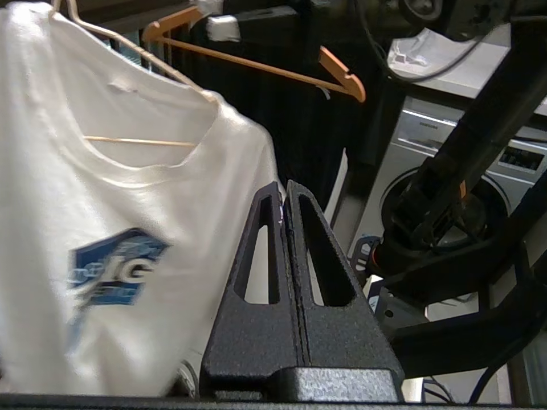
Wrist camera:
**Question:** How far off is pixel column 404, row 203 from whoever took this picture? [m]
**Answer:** It's about 0.625 m away.

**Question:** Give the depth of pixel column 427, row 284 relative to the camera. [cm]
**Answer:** I'd estimate 34.5 cm.

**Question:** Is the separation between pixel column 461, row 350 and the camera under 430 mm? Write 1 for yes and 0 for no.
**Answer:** 1

